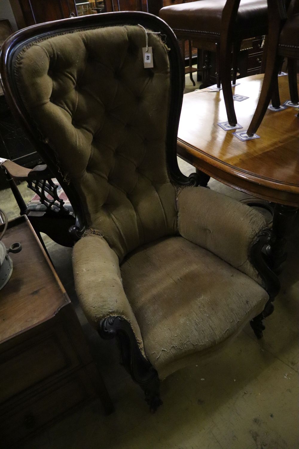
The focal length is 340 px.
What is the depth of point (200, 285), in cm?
109.8
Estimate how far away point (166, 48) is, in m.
1.10
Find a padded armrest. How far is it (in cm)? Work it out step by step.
Location: (101, 283)
Edges: (81, 238), (143, 354)
Size in pixels = √((143 − 81)² + (354 − 238)²) = 132 px
Physical size ≈ 38.0 cm
Distance from the camera = focal length × physical size / size in pixels = 340 × 38.0 / 132 = 97.9 cm
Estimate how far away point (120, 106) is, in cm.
112.0
